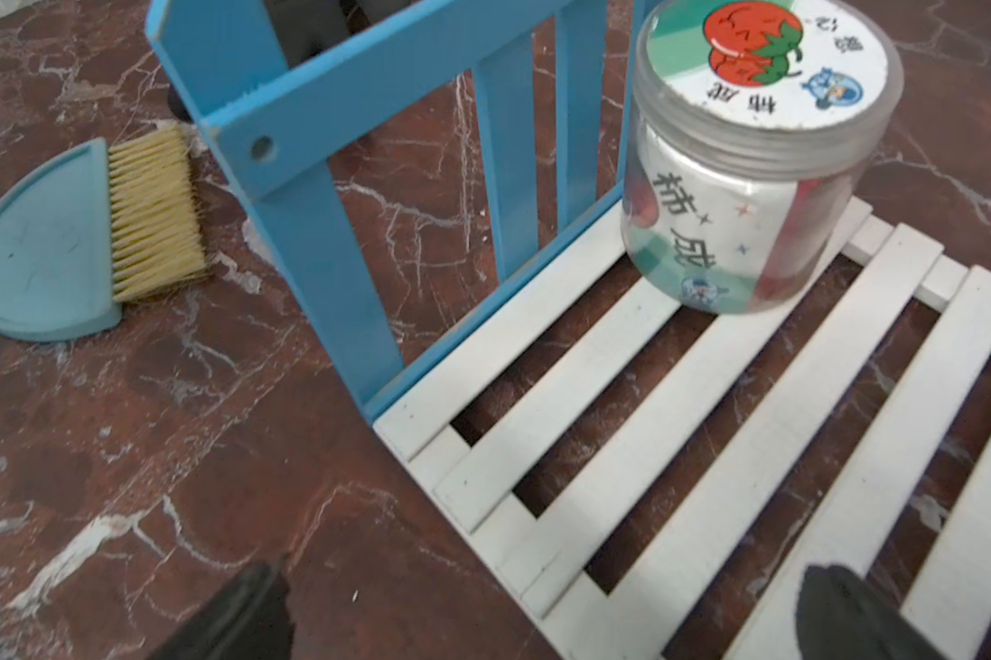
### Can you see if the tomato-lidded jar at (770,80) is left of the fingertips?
No

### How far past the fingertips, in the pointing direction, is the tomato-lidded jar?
12.7 cm

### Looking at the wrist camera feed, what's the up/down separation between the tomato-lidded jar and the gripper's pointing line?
Up: 4.5 cm

